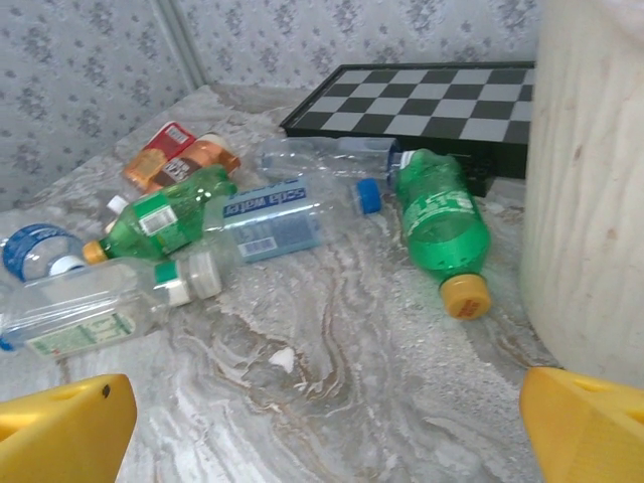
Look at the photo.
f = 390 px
(1) In a sideways sweep starting at the far left edge of the camera view, does the gripper line up with the yellow cap at x=464, y=292 after or before its current spot?
Solution: After.
(2) The green bottle at x=446, y=230 would fall on which page of a book spread, right or left, if the image is printed mirrored?
Solution: Left.
